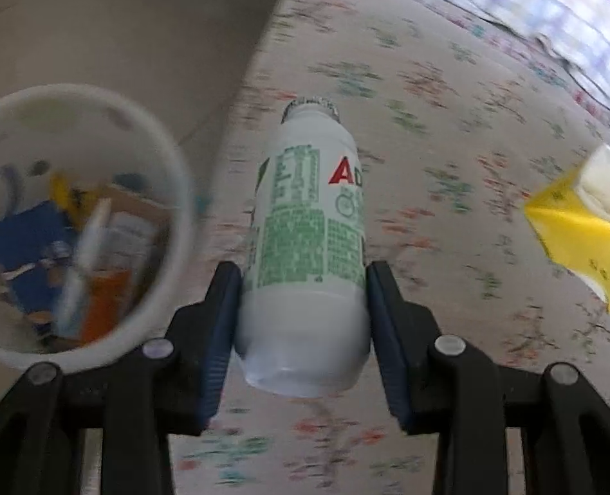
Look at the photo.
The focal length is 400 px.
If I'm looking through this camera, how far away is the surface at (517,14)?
0.32 meters

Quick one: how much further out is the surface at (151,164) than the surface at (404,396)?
0.17 meters

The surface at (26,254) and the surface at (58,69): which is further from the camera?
the surface at (58,69)

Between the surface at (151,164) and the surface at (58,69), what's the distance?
0.53 meters

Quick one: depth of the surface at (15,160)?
0.24 meters

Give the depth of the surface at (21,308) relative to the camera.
0.24 meters

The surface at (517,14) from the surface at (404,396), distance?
0.42 meters

